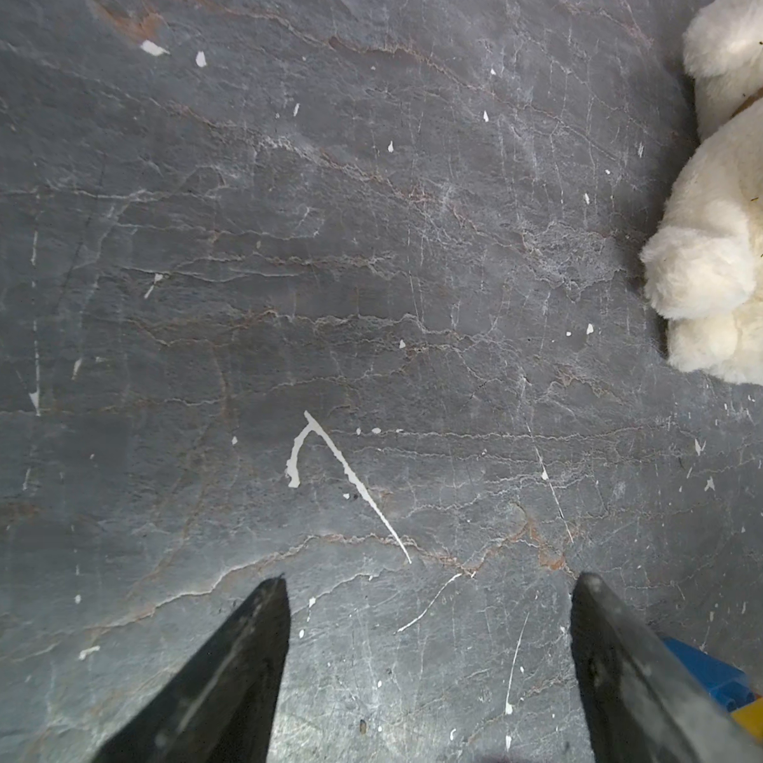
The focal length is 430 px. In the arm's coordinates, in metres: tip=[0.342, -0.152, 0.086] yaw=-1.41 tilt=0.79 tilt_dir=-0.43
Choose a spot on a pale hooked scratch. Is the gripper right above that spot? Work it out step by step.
Pale hooked scratch: pixel (314, 427)
Where the gripper would land: (333, 539)
Gap right in the image ≈ -0.009 m
Gap up in the image ≈ 0.039 m
Image right, in the arm's axes = (cos(yaw), sin(yaw)) = (cos(-1.41), sin(-1.41)) = (0.160, -0.987)
Image up, in the arm's axes = (-sin(yaw), cos(yaw)) = (0.987, 0.160)
Move = gap right × image right + gap up × image up = -0.009 × (0.160, -0.987) + 0.039 × (0.987, 0.160) = (0.037, 0.015) m
Goal = tip + move = (0.342, -0.152) + (0.037, 0.015) = (0.379, -0.137) m
Length of the move = √(0.037² + 0.015²) = 0.040 m
Lined up (within 0.02 m)? 0.040 ≥ 0.02, so no
